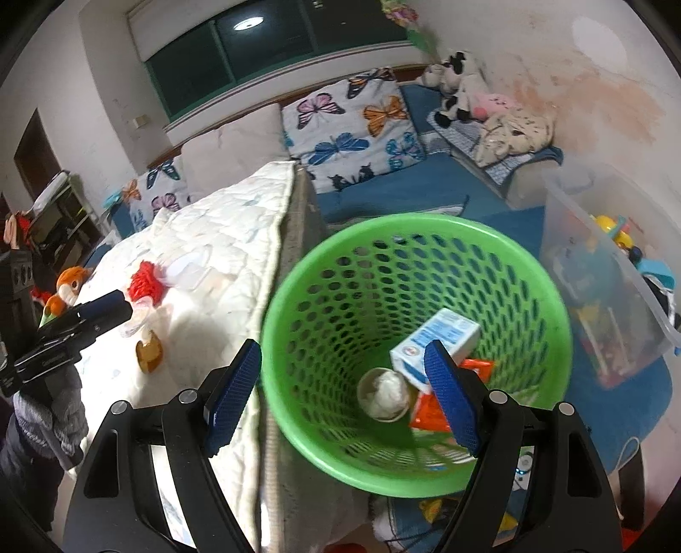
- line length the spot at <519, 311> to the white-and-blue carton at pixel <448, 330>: 0.10 meters
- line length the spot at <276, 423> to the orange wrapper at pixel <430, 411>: 0.18 meters
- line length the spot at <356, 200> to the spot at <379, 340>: 0.69 meters
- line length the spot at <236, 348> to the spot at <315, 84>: 1.91 meters
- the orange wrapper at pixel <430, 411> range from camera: 0.27 meters
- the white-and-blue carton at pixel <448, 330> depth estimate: 0.31 meters
